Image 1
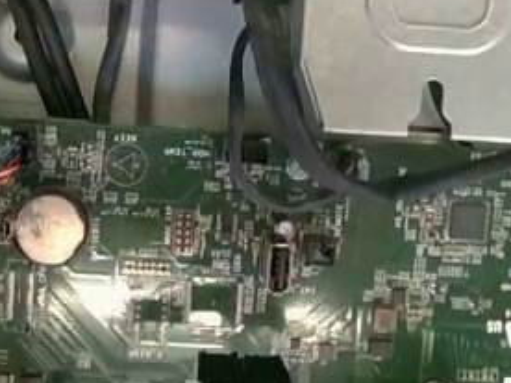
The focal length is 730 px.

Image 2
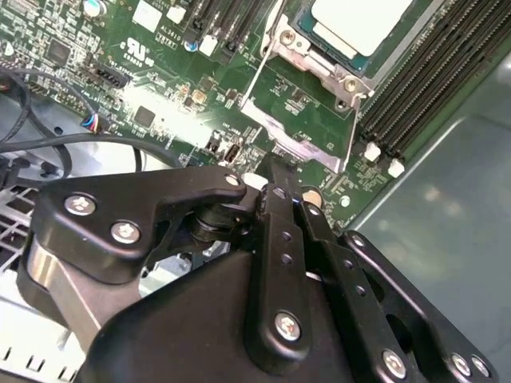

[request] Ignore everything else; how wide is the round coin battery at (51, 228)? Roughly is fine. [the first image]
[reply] About 23 mm, judging by the image.
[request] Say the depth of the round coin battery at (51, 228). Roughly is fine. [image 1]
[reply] Its depth is about 209 mm.
